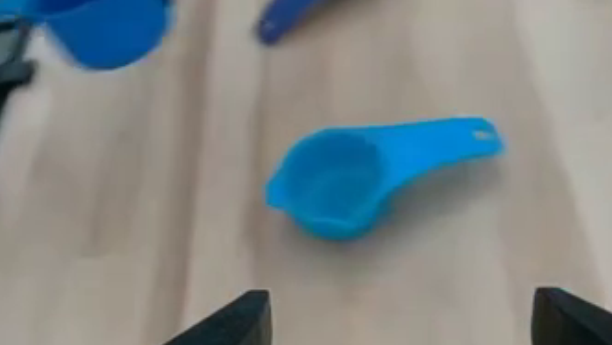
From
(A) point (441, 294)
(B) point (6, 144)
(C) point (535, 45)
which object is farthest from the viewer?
(B) point (6, 144)

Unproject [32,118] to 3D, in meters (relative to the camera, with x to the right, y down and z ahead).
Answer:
(-0.221, -0.042, 0.500)

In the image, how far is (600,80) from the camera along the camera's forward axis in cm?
37.3

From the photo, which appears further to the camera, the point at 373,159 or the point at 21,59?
the point at 21,59

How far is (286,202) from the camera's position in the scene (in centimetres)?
34.4

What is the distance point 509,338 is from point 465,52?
0.209m

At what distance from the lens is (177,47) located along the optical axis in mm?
504

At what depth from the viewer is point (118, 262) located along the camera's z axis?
0.391m

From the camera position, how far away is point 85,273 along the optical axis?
39.3cm

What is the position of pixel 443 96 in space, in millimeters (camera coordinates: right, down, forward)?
(93, -50, 399)

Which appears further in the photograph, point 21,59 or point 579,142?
point 21,59

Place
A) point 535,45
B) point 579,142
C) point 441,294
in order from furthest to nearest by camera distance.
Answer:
1. point 535,45
2. point 579,142
3. point 441,294

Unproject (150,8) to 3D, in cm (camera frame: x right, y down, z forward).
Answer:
(-9.1, -9.6, 36.4)

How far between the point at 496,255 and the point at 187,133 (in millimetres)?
238

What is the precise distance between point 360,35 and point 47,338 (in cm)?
29.9

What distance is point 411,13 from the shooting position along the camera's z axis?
45.4 centimetres

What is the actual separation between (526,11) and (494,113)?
96 millimetres

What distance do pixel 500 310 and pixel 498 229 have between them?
0.049 metres

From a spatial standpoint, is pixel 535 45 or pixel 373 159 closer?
pixel 373 159

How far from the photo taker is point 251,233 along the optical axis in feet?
1.235

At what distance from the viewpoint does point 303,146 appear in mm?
363

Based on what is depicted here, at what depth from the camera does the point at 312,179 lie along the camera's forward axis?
0.370m

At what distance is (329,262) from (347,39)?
187mm
